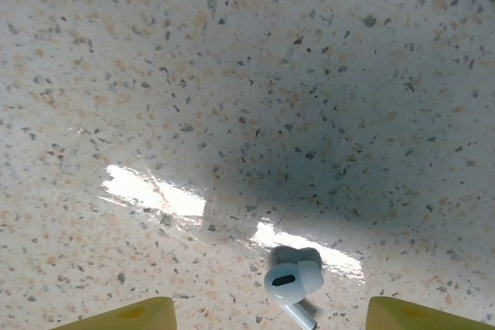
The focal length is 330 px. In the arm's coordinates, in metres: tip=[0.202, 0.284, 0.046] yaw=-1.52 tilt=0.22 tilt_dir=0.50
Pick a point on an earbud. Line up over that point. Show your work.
Earbud: at (289, 282)
Spot straight below the gripper: (277, 265)
Offset right in the image ≈ 0.005 m
Offset up in the image ≈ -0.005 m
Image right, in the arm's axes = (cos(yaw), sin(yaw)) = (cos(-1.52), sin(-1.52)) = (0.051, -0.999)
Image up, in the arm's axes = (-sin(yaw), cos(yaw)) = (0.999, 0.051)
Move = offset right · image right + offset up · image up = 0.005 · (0.051, -0.999) + (-0.005) · (0.999, 0.051) = (-0.005, -0.005) m
Target = tip + move = (0.202, 0.284) + (-0.005, -0.005) = (0.197, 0.279) m
Distance to move = √((-0.005)² + (-0.005)²) = 0.007 m
Lined up already (within 0.02 m)? 0.007 < 0.02, so yes
